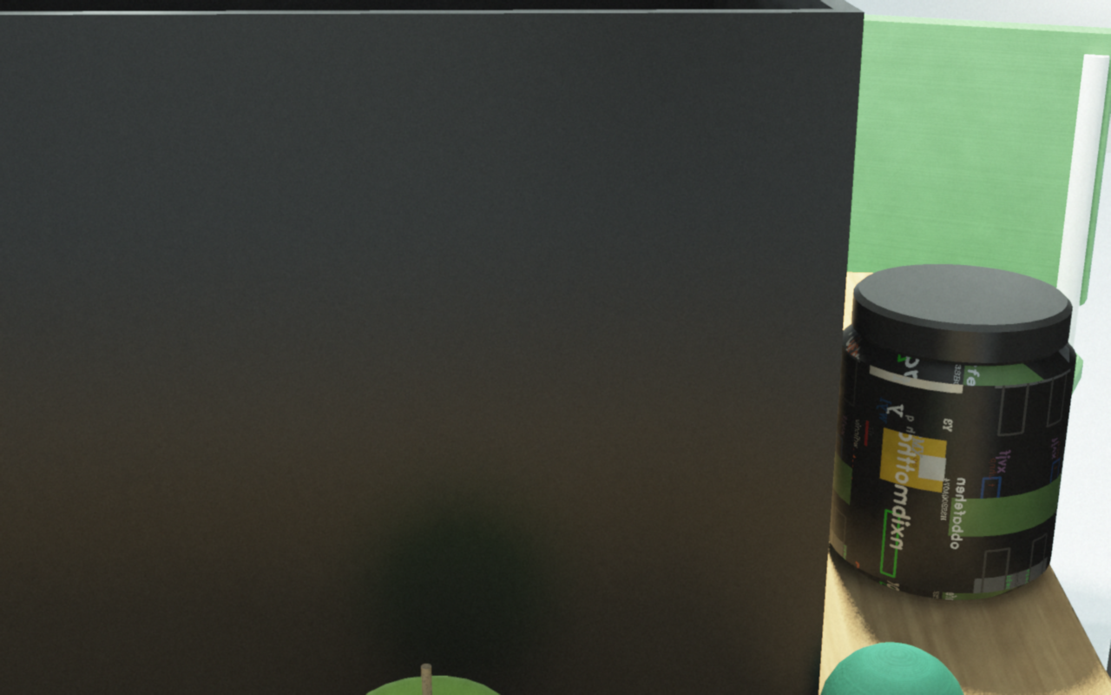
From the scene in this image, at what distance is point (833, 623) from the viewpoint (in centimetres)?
50.8

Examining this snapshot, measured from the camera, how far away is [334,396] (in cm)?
39.2

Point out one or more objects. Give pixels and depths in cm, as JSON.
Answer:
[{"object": "jar", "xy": [951, 429], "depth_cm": 49.6}]

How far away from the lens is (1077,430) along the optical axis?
2.724 m

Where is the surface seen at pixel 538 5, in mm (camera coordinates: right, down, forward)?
(-8, -152, 645)

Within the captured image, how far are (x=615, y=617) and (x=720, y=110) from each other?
0.484 ft

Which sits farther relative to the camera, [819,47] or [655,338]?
[655,338]

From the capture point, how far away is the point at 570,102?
14.38 inches

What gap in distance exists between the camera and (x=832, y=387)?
0.391 metres

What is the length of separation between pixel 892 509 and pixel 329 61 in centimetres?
26.7

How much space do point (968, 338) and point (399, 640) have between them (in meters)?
0.216

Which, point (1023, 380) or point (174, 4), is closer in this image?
point (1023, 380)

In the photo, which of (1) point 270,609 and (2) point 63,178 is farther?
(1) point 270,609

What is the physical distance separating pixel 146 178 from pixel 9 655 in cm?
15.1

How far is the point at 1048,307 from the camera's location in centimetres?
50.4

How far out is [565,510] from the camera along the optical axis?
40.3 cm

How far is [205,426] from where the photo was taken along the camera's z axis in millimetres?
395

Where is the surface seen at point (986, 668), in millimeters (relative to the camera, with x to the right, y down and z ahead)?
(143, 107, 481)
